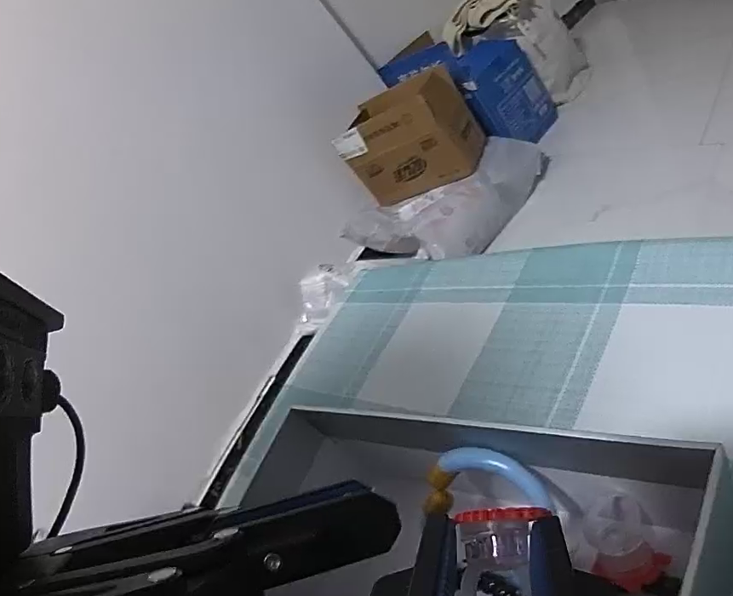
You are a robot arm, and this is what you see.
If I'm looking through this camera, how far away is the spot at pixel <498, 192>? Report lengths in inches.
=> 43.4 inches
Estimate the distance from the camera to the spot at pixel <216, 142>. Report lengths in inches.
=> 43.2 inches
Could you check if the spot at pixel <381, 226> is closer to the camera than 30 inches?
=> No
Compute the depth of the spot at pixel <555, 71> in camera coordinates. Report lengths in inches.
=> 53.8 inches
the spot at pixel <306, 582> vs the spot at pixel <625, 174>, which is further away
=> The spot at pixel <625, 174>
